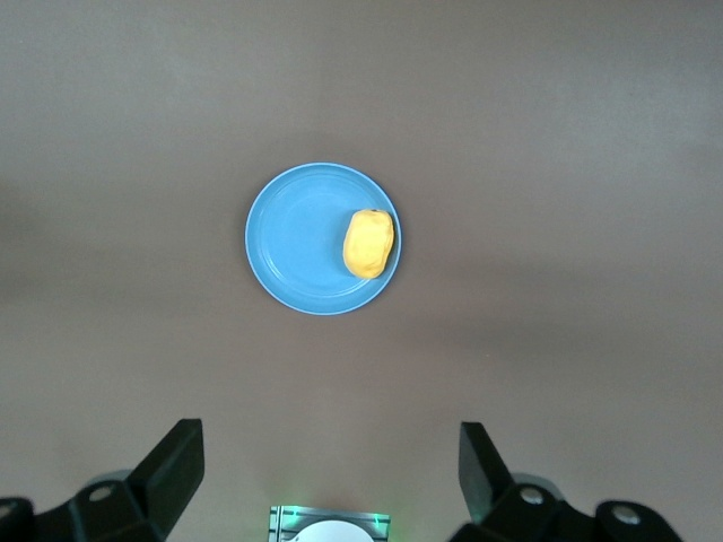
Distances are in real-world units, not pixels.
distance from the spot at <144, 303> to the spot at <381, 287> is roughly three hundred thirty millimetres
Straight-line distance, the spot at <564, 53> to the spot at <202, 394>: six hundred sixty-seven millimetres.
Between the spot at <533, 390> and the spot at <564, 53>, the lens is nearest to the spot at <564, 53>.
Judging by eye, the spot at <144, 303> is six hundred five millimetres from the camera.
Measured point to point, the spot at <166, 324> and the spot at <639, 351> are six hundred eighty-one millimetres apart.
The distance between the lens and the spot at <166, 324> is six hundred thirteen millimetres.
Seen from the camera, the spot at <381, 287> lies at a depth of five hundred eighty-nine millimetres.
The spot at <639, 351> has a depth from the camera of six hundred thirty-one millimetres.
